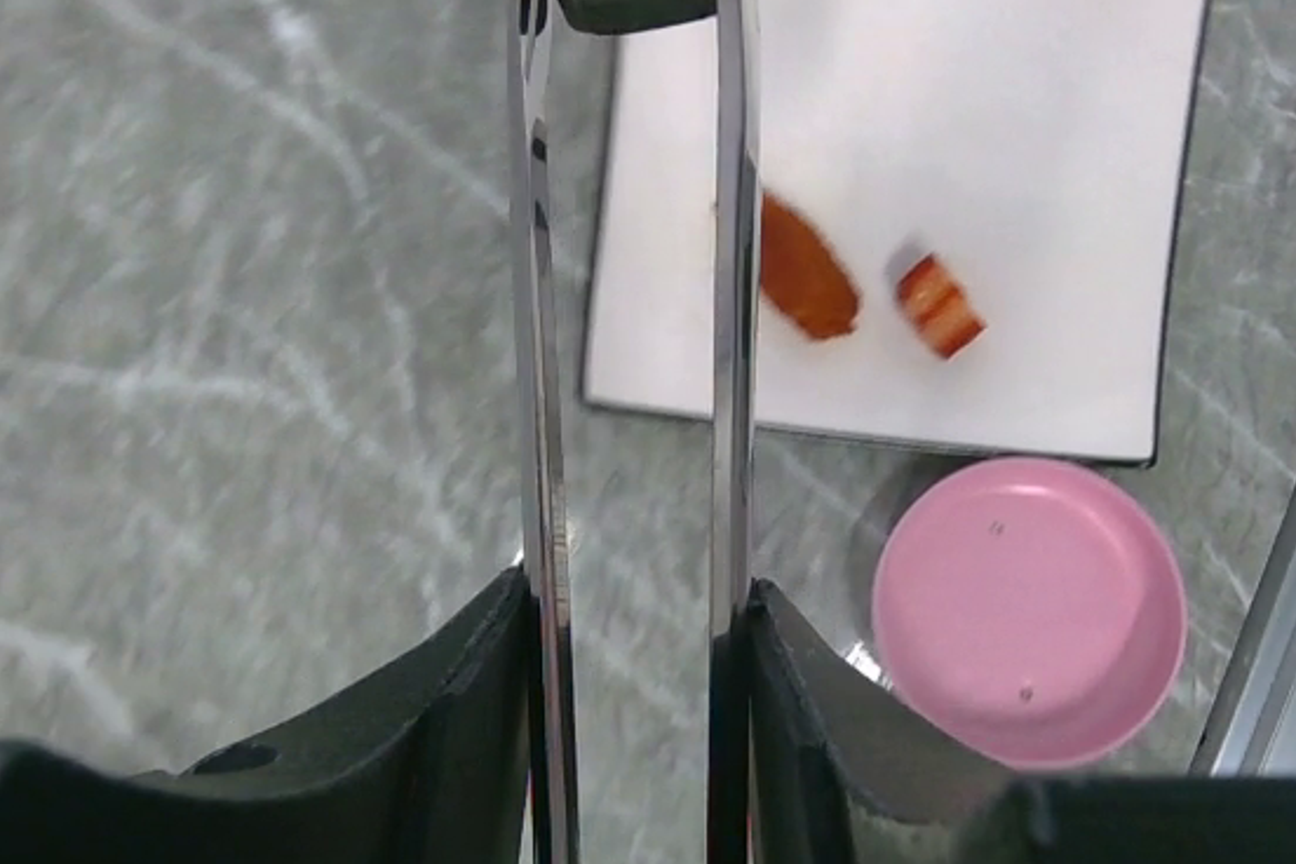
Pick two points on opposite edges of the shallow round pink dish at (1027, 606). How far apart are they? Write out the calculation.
Actual span ~ 11.1 cm
Edges: (900, 522), (1166, 699)
Span in pixels = sqrt((1166 - 900)**2 + (699 - 522)**2) = 320 px
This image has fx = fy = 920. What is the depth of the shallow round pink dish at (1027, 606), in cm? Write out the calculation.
Distance from the camera = focal length * actual span / span in pixels = 920 * 11.1 / 320 = 31.9 cm
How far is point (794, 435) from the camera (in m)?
0.360
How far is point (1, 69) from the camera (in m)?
0.358
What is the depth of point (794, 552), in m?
0.363
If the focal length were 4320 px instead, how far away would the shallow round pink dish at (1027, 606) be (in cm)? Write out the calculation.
Distance from the camera = focal length * actual span / span in pixels = 4320 * 11.1 / 320 = 149.8 cm
